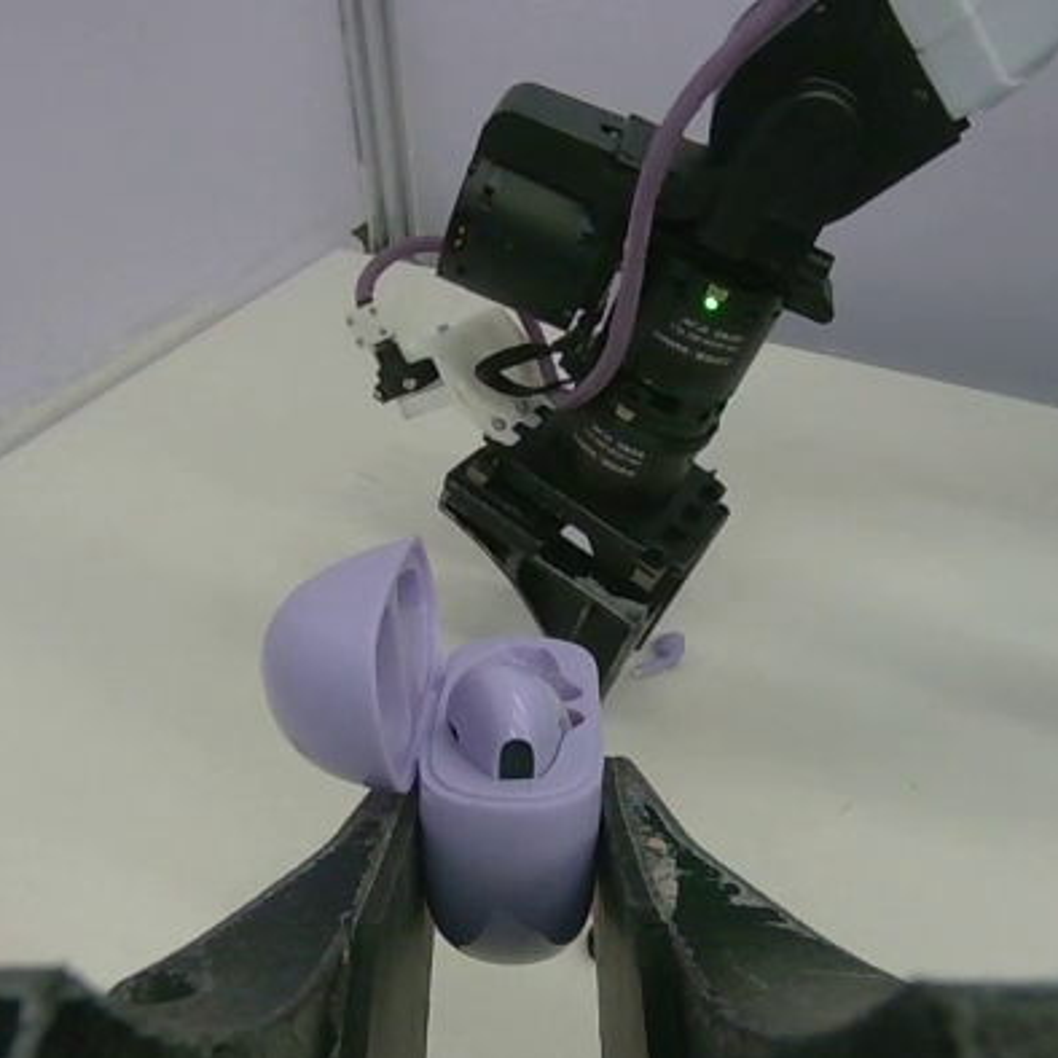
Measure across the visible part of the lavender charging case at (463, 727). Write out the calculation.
Real size ≈ 4.7 cm
Edge pixels: (336, 565), (593, 892)
Apparent size = √((593 − 336)² + (892 − 565)²) = 416 px
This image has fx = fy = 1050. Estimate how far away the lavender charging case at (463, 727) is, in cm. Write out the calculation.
Distance = focal length × real size / apparent size = 1050 × 4.7 / 416 = 11.9 cm
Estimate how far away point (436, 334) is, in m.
0.435
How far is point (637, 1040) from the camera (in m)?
0.089
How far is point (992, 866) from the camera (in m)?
0.432
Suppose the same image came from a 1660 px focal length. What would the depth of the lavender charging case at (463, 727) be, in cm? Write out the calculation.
Distance = focal length × real size / apparent size = 1660 × 4.7 / 416 = 18.8 cm
